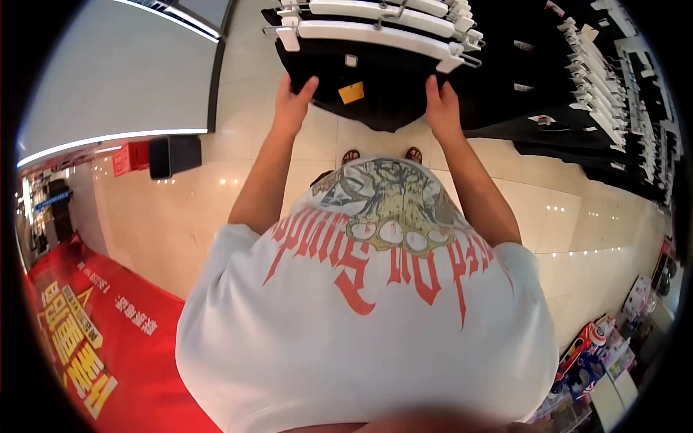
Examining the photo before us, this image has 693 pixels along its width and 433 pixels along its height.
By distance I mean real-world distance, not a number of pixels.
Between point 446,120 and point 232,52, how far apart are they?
2363 millimetres

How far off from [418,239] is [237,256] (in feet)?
0.640

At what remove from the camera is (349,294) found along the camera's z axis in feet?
0.520

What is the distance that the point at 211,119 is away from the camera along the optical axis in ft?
4.342

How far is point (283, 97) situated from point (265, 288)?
337mm

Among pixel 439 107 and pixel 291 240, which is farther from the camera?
pixel 439 107

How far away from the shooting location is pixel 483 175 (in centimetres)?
32.9

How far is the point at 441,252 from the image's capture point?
8.05 inches

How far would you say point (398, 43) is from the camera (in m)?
0.223

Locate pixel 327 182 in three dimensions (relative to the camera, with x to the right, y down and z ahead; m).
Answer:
(-0.041, -0.046, 0.354)

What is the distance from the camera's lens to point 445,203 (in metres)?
0.329

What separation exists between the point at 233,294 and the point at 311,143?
1323 mm

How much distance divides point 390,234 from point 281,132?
284 mm

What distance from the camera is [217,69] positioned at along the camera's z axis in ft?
3.870

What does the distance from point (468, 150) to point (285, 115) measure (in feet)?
1.094

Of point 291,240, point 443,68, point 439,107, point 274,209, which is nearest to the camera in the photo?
point 291,240

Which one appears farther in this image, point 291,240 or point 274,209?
point 274,209

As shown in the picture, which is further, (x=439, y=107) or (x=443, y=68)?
(x=439, y=107)

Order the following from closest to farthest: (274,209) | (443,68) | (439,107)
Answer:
1. (443,68)
2. (439,107)
3. (274,209)

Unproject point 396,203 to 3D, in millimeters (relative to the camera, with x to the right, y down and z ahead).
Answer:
(51, -9, 256)

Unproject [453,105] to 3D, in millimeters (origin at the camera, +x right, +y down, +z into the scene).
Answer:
(176, -187, 327)

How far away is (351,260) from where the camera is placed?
189mm

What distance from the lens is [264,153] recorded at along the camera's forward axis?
1.207 ft
